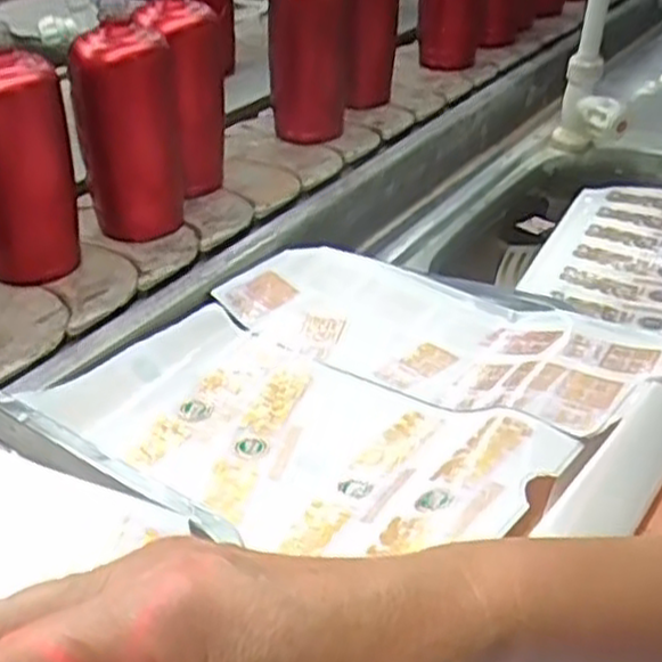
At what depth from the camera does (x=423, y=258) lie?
2.526ft

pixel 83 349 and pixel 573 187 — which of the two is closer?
pixel 83 349

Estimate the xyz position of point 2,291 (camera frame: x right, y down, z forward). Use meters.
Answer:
(-0.266, -0.032, 0.690)

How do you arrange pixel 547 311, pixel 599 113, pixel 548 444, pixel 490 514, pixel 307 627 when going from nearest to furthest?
pixel 307 627 < pixel 490 514 < pixel 548 444 < pixel 547 311 < pixel 599 113

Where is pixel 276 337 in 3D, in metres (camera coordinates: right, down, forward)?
(-0.041, 0.005, 0.646)

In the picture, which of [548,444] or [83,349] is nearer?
[548,444]

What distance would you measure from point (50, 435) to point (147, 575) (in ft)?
0.933

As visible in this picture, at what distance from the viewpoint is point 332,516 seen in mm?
475

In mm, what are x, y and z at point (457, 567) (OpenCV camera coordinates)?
(33, 62, 223)

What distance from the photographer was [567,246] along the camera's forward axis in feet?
2.801

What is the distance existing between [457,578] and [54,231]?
0.550 metres

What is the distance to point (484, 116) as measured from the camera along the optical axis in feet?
3.543

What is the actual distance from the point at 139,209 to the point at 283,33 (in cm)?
30.2

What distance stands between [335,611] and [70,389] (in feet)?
1.300

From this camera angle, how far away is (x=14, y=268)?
0.692 metres

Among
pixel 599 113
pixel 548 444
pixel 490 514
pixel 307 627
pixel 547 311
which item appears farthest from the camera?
pixel 599 113

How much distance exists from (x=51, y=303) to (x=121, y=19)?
9.56 inches

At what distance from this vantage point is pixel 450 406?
570 millimetres

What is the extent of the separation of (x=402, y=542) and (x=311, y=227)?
402mm

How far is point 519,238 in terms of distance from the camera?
88.4 cm

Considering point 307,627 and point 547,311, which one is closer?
point 307,627

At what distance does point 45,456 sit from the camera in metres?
0.450

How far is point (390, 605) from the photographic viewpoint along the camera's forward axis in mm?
200
